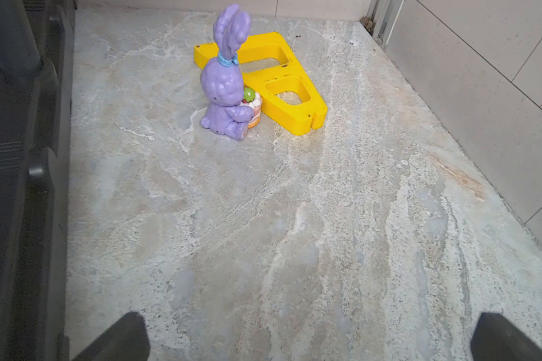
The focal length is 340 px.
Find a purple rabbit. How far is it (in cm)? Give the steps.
Pixel: (228, 117)
Edges: (227, 7), (227, 135)
Apparent size = 135 - 7 = 128 px
True size: about 8.8 cm
Distance = focal length * true size / apparent size = 340 * 8.8 / 128 = 23.4 cm
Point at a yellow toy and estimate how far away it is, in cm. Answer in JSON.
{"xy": [285, 77], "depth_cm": 31.9}
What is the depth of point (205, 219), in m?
0.215
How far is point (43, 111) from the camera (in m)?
0.202
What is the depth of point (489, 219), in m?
0.275
